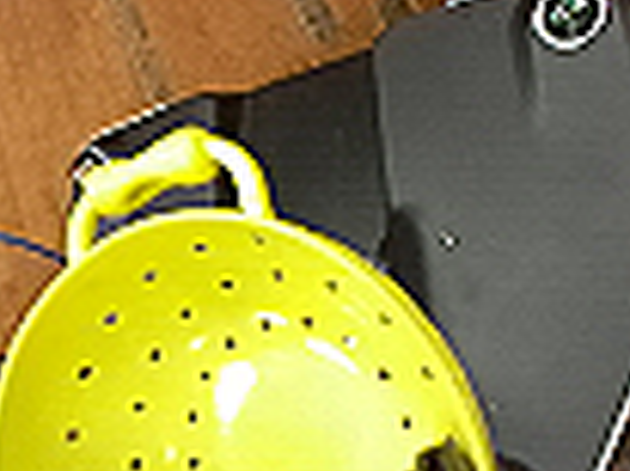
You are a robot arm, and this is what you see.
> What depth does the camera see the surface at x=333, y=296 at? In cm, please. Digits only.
13.7
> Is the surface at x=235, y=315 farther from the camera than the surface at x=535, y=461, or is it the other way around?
surface at x=535, y=461
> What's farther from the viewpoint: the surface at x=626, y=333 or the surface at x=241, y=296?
surface at x=626, y=333
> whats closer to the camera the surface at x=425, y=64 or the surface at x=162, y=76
surface at x=425, y=64
